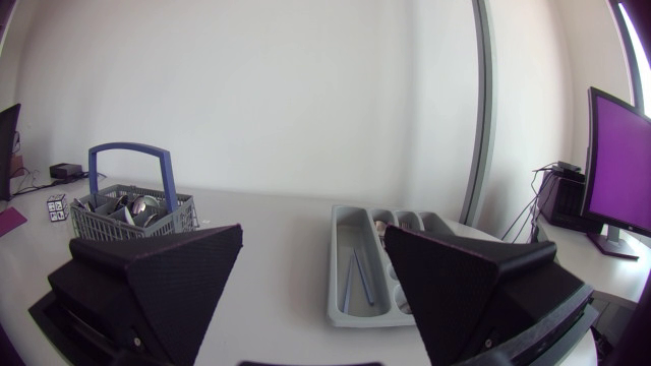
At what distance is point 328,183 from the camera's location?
82.0 centimetres

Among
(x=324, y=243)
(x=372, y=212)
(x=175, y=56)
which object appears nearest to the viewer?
(x=324, y=243)

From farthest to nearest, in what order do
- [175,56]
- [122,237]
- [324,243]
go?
[175,56] → [324,243] → [122,237]

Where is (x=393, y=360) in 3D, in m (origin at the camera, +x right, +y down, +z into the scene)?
(0.091, 0.226, 0.195)

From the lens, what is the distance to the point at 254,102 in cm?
74.9

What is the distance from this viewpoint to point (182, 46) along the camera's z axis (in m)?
0.681

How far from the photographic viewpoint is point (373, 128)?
78.8 cm

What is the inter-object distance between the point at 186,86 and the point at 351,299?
841 millimetres

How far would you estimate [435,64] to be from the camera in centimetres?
74.1

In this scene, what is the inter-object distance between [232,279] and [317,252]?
184mm

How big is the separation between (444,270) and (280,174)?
2.499 feet

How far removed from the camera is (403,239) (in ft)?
0.310

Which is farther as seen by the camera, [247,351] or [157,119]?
[157,119]

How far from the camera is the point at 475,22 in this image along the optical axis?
1.644 feet

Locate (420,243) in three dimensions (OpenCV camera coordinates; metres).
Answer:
(0.041, 0.028, 0.081)

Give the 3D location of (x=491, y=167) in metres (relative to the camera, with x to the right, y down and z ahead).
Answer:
(0.793, -0.018, 0.828)

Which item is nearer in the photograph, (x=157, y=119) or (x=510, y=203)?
(x=157, y=119)

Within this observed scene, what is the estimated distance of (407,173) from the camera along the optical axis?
827mm

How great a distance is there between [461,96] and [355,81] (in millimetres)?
452

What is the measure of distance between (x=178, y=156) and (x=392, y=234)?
2.875ft

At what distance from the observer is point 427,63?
74.0cm

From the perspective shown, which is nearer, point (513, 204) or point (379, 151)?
point (379, 151)

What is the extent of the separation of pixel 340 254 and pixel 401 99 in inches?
23.41
